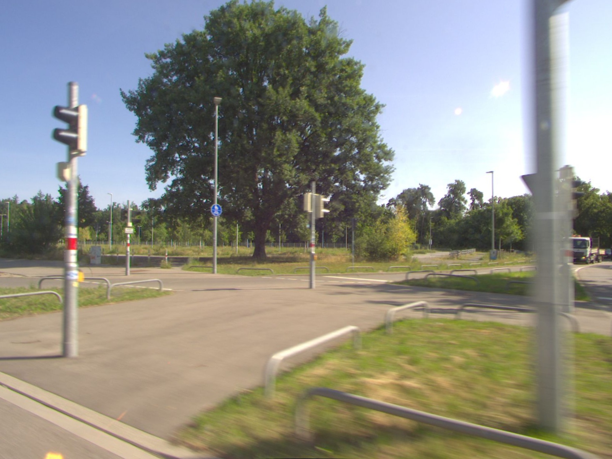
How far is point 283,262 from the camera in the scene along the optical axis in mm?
27554

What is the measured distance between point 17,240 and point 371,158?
2783cm

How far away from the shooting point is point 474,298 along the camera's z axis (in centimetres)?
1131

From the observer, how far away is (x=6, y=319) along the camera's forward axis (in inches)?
283

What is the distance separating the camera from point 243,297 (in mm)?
10343

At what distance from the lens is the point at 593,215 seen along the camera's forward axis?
67.4 metres

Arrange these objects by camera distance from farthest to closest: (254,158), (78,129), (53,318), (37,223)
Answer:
(37,223)
(254,158)
(53,318)
(78,129)

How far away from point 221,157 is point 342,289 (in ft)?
46.7

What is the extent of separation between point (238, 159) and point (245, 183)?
185cm

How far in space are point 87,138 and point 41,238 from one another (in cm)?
3078

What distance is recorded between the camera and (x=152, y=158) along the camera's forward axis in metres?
31.5

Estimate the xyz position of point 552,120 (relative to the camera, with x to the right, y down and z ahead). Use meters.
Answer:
(1.83, -0.77, 2.80)

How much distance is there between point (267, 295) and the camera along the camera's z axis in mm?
10655

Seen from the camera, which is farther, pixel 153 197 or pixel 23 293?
pixel 153 197

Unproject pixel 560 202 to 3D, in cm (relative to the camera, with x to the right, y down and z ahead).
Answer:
(186, -19, 275)

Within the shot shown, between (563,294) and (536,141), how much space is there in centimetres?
110

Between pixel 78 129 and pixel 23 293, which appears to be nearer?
pixel 78 129

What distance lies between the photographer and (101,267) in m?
20.9

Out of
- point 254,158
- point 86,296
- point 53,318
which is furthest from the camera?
point 254,158

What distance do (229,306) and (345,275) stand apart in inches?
464

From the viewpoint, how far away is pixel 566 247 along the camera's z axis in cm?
277

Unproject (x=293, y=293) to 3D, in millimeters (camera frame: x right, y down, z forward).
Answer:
(-391, 1862, 11356)

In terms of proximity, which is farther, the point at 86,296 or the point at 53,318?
the point at 86,296
